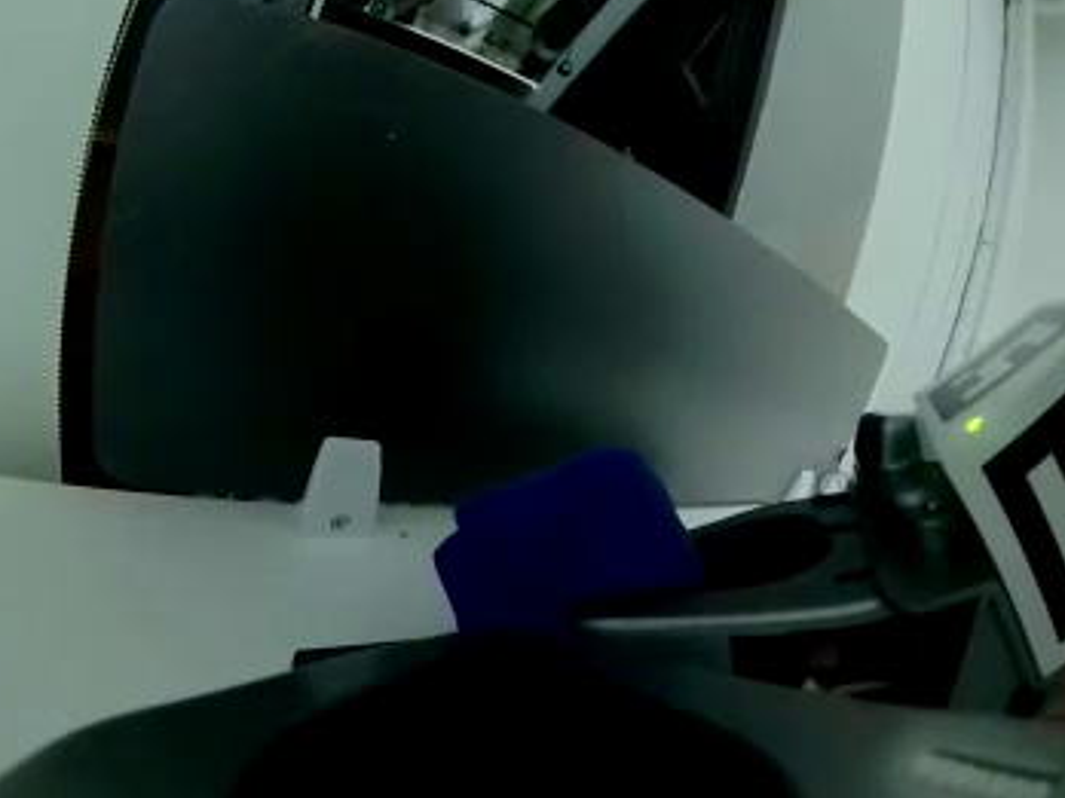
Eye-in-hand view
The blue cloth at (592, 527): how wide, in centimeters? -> 4.6 centimeters.
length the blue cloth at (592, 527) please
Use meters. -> 0.087 meters.
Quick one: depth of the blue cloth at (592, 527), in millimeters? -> 151 millimeters.
